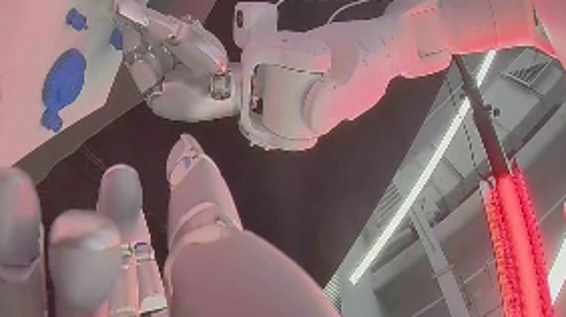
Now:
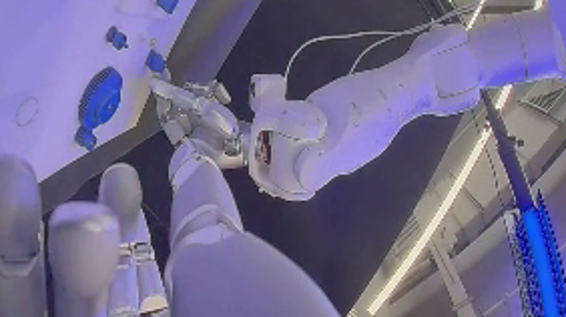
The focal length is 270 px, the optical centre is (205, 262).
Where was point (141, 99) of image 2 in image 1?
[108, 78]
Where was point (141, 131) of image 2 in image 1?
[111, 110]
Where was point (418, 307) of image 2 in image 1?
[400, 275]
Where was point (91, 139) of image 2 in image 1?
[57, 121]
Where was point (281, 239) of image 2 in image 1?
[260, 210]
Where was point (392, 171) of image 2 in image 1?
[370, 140]
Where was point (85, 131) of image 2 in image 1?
[50, 114]
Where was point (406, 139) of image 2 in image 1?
[384, 108]
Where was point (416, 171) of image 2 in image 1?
[394, 140]
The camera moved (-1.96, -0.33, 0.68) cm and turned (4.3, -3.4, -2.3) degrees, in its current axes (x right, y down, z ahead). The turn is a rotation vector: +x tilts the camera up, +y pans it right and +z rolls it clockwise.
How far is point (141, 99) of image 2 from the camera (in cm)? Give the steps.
Same point in image 1: (108, 78)
Lens distortion: too large to triangulate
Depth by eye ≈ 37.9 cm
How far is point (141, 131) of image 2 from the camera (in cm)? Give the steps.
Same point in image 1: (111, 110)
Lens distortion: too large to triangulate
Depth by eye ≈ 47.8 cm
